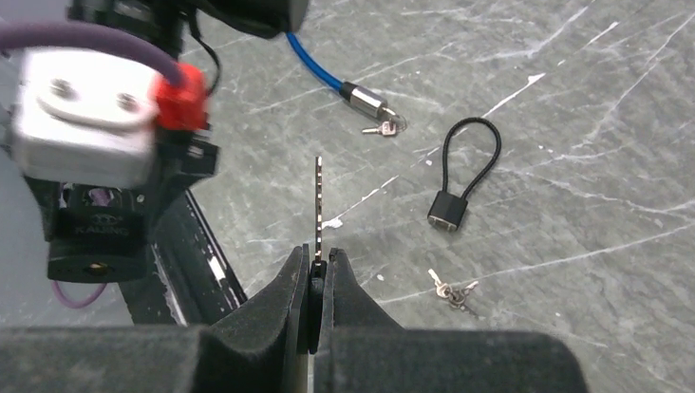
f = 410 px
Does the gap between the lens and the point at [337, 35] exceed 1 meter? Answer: No.
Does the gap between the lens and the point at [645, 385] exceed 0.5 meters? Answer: No.
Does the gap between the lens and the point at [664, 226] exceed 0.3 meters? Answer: Yes.
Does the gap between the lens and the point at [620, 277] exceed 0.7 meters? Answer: No.
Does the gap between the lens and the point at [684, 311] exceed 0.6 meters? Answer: No.
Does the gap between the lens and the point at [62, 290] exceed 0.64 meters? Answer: No.
